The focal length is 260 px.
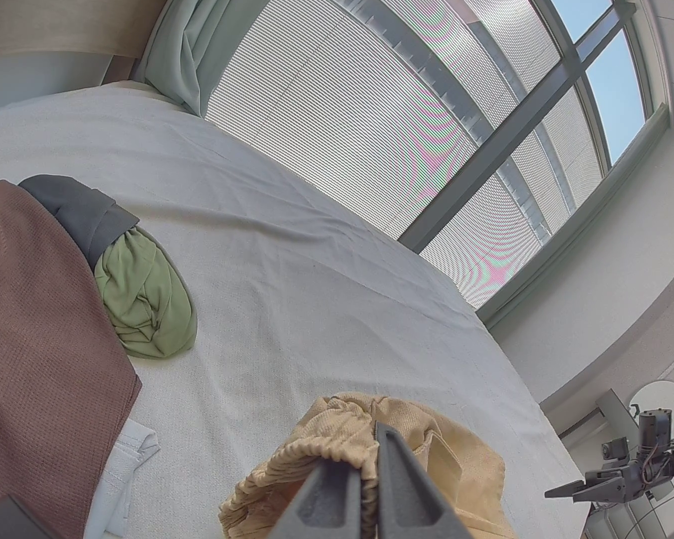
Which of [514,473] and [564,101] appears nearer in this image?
[514,473]

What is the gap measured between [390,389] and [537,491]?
47.4cm

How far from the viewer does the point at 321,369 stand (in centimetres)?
33.0

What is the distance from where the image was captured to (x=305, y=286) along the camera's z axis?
46.3 cm

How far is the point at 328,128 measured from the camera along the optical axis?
1099mm

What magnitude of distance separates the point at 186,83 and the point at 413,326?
1096 mm

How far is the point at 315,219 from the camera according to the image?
2.539 feet

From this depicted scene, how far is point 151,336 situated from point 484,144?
5.513 feet

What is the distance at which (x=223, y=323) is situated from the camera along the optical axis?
293 millimetres

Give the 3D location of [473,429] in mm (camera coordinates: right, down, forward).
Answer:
(267, 315, 411)

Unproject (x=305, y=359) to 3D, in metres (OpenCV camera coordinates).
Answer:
(-0.043, 0.116, 0.326)

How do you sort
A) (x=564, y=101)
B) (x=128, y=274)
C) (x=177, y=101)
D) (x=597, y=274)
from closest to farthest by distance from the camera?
1. (x=128, y=274)
2. (x=177, y=101)
3. (x=564, y=101)
4. (x=597, y=274)

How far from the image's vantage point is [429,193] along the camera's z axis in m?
1.428

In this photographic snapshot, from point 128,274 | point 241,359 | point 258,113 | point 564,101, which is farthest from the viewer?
point 564,101

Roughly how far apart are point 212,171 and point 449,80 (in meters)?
1.188

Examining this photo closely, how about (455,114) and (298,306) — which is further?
(455,114)

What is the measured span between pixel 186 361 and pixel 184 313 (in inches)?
1.83

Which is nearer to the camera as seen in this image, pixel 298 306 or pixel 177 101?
pixel 298 306

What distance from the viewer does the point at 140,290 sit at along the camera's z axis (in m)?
0.213

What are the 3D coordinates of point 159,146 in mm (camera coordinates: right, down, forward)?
(-402, -282, 499)

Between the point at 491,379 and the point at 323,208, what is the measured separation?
0.827m

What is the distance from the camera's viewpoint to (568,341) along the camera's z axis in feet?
4.512

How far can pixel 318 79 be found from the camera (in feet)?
3.148
